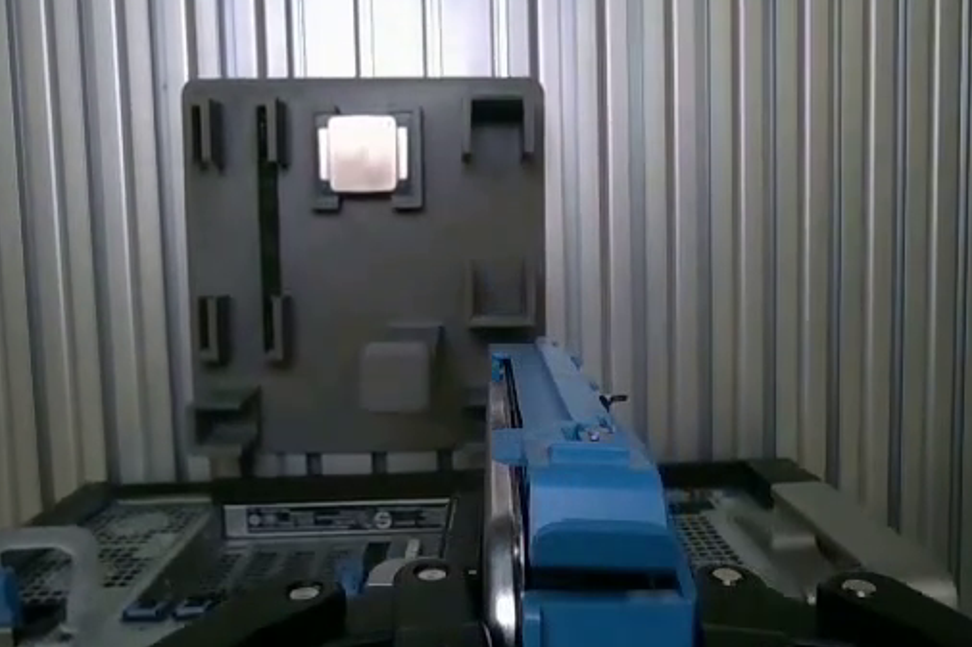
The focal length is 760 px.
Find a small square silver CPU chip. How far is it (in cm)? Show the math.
Position in the image: (362, 146)
Edges: (319, 154), (406, 154)
Apparent size = 406 - 319 = 87 px
True size: about 4.8 cm
Depth = focal length * true size / apparent size = 760 * 4.8 / 87 = 41.9 cm
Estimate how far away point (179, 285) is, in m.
0.44
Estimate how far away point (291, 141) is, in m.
0.43
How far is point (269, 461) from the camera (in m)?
0.45
